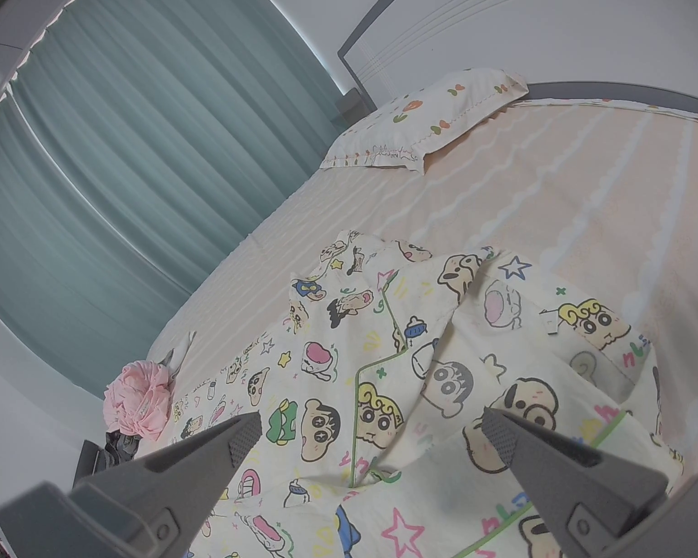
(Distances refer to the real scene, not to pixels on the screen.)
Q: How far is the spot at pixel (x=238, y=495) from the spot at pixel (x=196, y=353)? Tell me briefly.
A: The distance is about 45.6cm.
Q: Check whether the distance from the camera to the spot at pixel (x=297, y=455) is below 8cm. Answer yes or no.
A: No.
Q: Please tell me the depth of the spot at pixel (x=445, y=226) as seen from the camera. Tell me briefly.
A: Roughly 26.6cm from the viewpoint.
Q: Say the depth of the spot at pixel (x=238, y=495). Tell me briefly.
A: About 17.6cm from the camera.
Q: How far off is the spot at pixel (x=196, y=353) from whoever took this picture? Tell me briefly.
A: It's 53.5cm away.
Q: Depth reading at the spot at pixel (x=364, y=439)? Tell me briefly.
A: Estimated at 14.2cm.
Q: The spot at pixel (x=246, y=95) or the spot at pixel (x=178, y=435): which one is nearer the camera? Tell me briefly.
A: The spot at pixel (x=178, y=435) is closer.
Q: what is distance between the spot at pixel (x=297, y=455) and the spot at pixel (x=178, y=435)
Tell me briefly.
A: Somewhere around 31.5cm.
